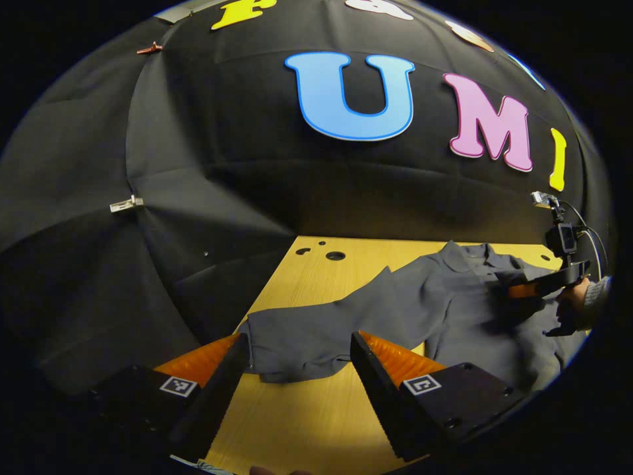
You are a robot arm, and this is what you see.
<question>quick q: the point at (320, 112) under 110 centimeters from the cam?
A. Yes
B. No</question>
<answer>A.</answer>
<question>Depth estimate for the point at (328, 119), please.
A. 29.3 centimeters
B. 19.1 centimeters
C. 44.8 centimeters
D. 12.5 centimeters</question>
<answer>C.</answer>
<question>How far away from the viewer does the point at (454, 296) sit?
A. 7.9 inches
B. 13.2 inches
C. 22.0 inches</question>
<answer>B.</answer>
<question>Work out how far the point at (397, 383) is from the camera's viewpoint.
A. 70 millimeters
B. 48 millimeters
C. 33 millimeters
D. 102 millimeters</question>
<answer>A.</answer>
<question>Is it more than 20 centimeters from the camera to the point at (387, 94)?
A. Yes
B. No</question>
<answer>A.</answer>
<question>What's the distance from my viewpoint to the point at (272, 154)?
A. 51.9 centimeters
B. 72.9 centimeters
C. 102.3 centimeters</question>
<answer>A.</answer>
